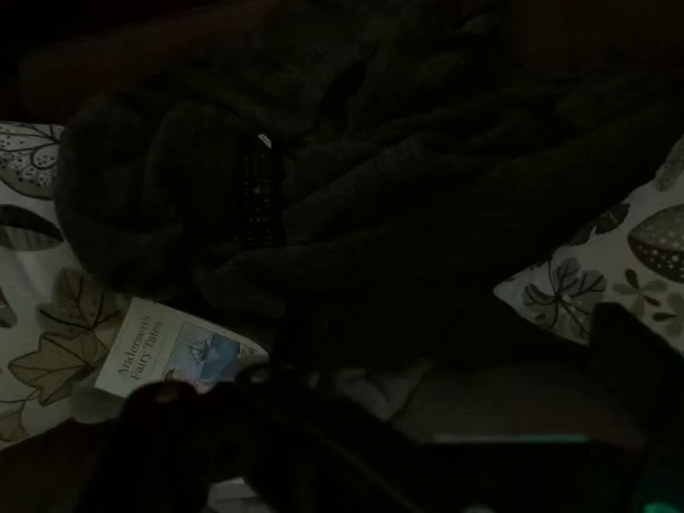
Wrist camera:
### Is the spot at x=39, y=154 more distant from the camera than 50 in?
No

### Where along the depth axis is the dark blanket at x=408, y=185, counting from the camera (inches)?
That's 24.1 in.

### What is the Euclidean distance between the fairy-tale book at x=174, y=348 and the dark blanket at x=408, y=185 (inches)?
About 14.0 in apart.

